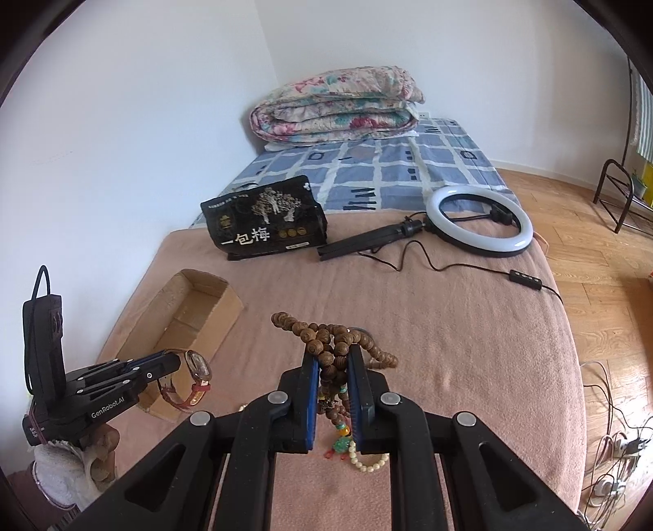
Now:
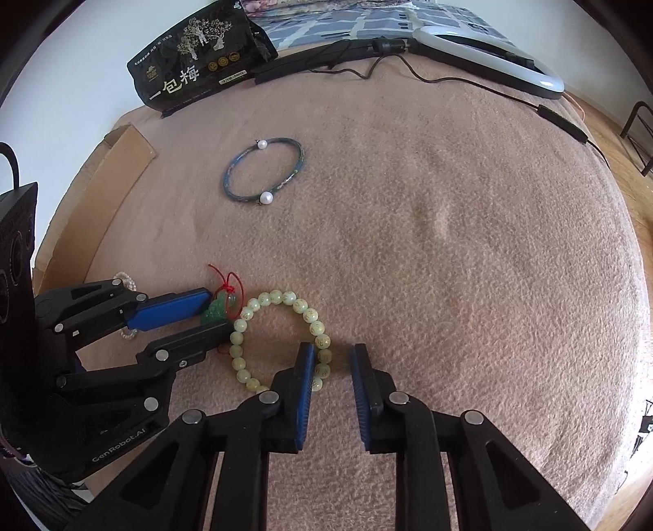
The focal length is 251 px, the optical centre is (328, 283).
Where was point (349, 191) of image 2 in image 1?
[403, 369]
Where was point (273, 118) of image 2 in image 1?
[346, 307]
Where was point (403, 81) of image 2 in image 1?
[424, 273]
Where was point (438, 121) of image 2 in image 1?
[446, 314]
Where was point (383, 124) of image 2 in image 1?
[416, 320]
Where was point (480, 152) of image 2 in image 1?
[468, 334]
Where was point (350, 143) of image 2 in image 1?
[400, 336]
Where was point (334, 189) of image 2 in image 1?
[396, 368]
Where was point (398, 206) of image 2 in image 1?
[427, 376]
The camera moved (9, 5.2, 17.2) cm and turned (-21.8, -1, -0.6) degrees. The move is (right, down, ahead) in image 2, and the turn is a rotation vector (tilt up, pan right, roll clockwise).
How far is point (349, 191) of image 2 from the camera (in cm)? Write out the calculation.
Match in image 1: (403, 369)
Lens distortion: too large to triangulate
Estimated depth ≈ 15.4 cm
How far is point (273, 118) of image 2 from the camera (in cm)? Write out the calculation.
Match in image 1: (346, 307)
Lens distortion: too large to triangulate
Estimated depth ≈ 20.5 cm
